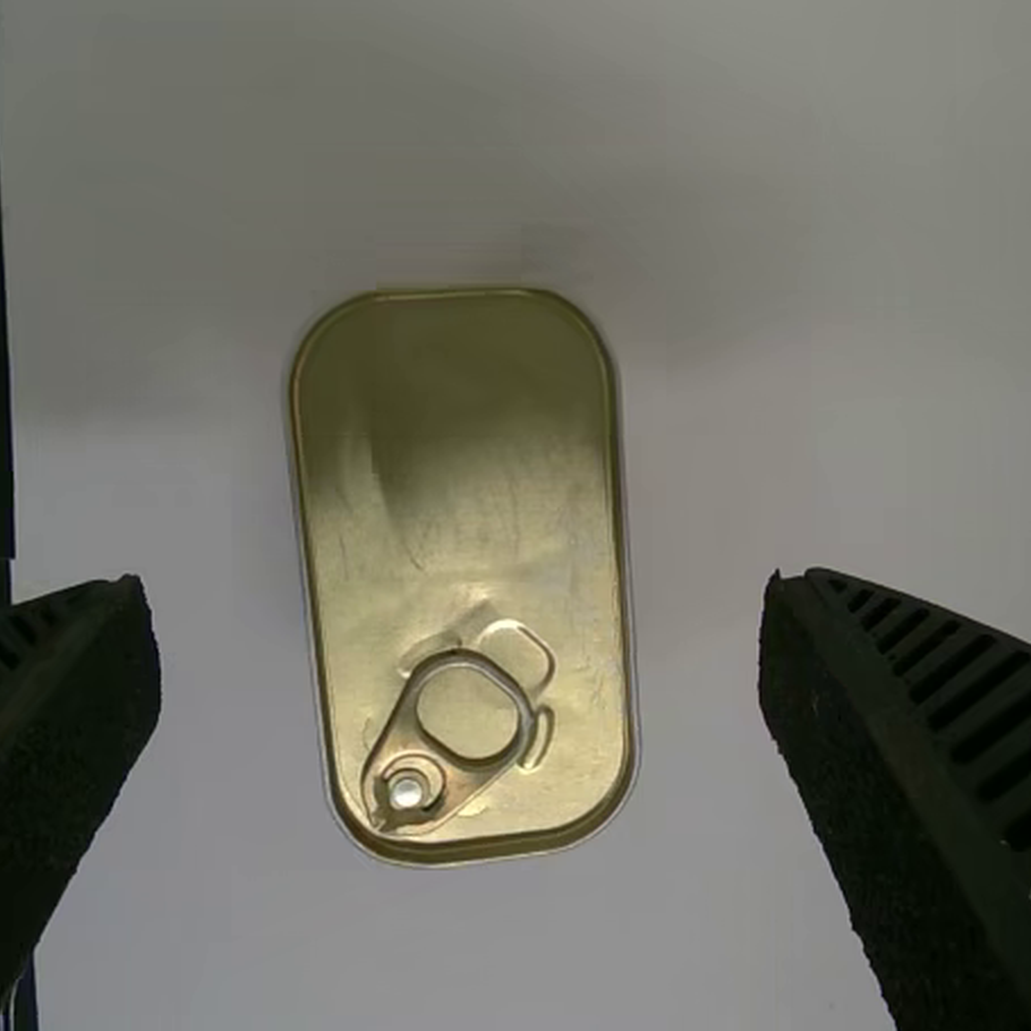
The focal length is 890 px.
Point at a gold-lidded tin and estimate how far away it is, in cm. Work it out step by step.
Position in the image: (454, 413)
Edge pixels: (447, 291), (478, 857)
Span in pixels = sqrt((478 - 447)**2 + (857 - 291)**2) = 567 px
True span ~ 9.7 cm
Distance from the camera = focal length * true span / span in pixels = 890 * 9.7 / 567 = 15.2 cm
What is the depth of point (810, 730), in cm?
10.0
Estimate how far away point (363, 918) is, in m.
0.204
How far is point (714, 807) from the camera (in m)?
0.216
